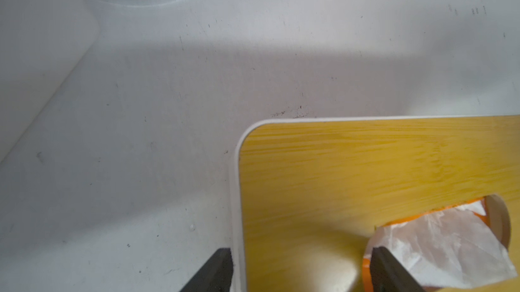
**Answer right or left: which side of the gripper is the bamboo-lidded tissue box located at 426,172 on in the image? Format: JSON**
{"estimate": "right"}

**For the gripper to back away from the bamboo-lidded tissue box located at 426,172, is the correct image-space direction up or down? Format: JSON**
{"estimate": "down"}

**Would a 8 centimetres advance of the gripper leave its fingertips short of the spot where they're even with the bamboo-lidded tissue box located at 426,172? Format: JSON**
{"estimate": false}

